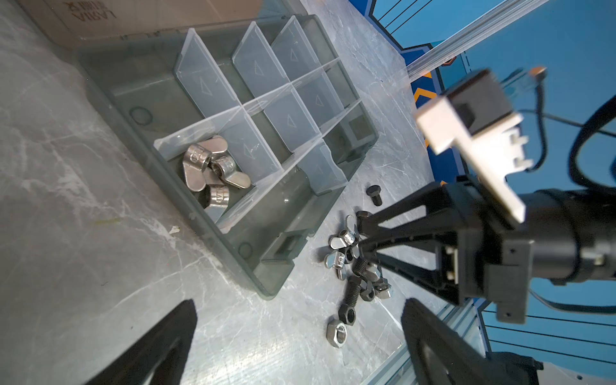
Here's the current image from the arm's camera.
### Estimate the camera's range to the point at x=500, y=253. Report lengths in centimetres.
around 12.7 centimetres

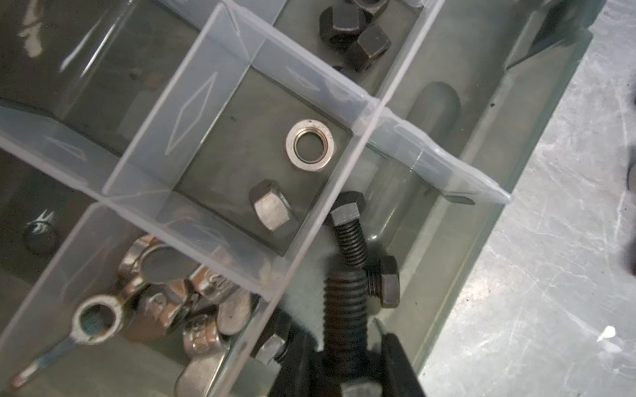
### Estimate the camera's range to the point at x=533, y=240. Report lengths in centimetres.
around 17.0 centimetres

